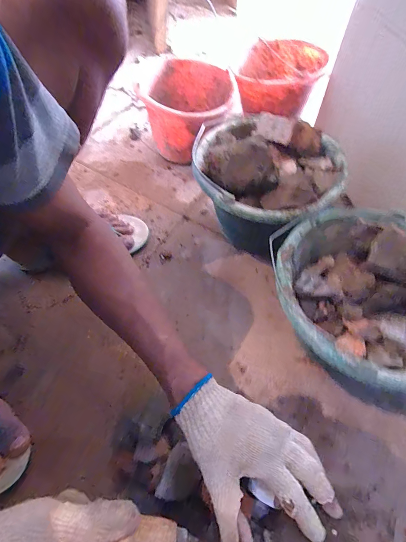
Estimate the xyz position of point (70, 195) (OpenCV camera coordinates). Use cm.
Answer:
(-14.9, -8.5, 33.4)

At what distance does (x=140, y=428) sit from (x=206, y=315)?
0.217m

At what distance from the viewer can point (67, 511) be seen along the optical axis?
0.823 feet

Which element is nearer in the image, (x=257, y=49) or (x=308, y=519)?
(x=308, y=519)

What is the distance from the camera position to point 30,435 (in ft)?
1.475

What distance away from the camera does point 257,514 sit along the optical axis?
0.315 metres

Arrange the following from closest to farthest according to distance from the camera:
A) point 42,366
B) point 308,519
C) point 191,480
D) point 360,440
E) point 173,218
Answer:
1. point 308,519
2. point 191,480
3. point 360,440
4. point 42,366
5. point 173,218

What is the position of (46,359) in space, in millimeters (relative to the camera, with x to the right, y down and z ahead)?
(-277, 156, 524)

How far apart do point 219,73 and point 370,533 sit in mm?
880

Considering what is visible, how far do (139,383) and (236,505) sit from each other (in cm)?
25.5

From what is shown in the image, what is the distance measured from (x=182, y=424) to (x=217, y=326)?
23.2 centimetres

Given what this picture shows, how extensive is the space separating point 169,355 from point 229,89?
0.642 meters

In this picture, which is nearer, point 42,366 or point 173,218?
point 42,366

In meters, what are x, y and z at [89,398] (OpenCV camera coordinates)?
(-0.189, 0.210, 0.492)

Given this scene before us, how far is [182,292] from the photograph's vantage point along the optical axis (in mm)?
574

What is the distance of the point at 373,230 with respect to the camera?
0.451 meters

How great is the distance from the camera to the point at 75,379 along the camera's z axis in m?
0.509

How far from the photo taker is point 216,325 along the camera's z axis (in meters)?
0.544

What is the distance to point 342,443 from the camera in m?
0.446

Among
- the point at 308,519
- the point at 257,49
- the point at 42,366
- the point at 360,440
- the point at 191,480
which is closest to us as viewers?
the point at 308,519

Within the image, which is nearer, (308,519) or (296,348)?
(308,519)

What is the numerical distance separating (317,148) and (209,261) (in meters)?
0.284

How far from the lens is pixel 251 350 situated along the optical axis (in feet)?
1.704
